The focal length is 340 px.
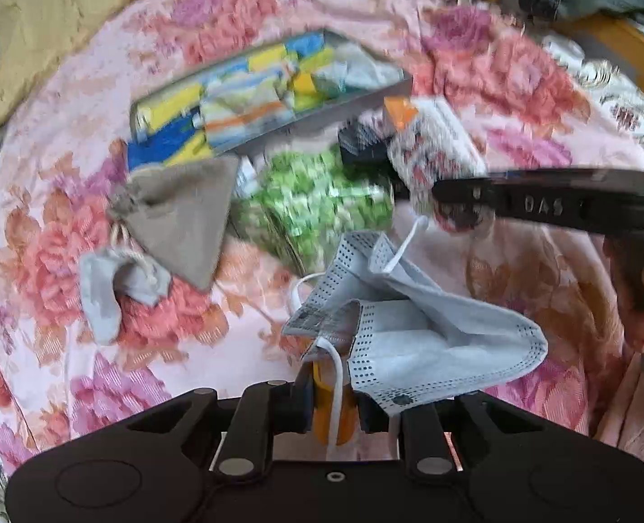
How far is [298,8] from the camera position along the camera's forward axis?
0.55m

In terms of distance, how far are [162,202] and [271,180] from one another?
0.337ft

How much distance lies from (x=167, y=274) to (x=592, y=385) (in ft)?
1.23

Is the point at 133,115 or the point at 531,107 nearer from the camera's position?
the point at 531,107

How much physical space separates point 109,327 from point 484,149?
39.7 centimetres

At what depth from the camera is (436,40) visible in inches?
17.47

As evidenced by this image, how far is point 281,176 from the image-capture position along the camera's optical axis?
0.992 feet

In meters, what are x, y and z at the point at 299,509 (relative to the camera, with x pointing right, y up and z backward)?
(-0.004, -0.042, -0.046)

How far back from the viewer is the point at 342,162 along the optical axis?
0.28m

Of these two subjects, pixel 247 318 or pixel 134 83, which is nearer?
pixel 247 318

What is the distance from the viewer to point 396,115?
337mm

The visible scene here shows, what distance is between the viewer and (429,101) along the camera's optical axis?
13.84 inches

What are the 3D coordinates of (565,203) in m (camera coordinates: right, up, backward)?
(0.103, 0.027, -0.116)

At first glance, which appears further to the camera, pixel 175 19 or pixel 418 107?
pixel 175 19

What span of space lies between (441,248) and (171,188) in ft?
0.80

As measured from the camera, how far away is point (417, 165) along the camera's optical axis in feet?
0.73

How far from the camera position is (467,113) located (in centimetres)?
37.3

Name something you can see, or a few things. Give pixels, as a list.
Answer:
- pale blue face mask (413, 338)
